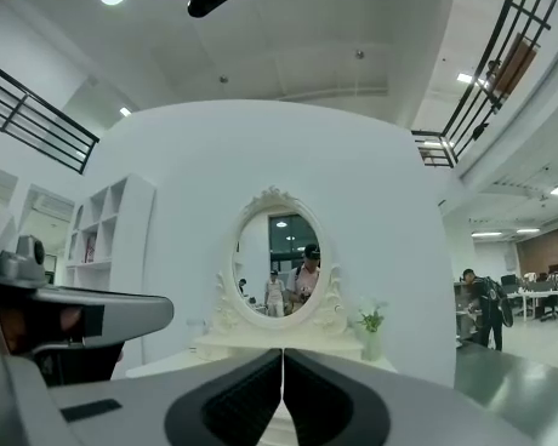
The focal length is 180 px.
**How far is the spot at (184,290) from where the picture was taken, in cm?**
95.0

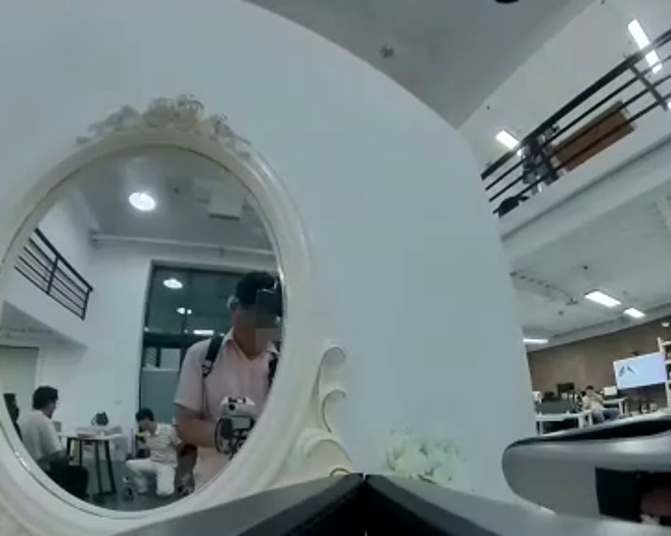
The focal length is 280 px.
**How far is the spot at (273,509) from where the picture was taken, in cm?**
6.6

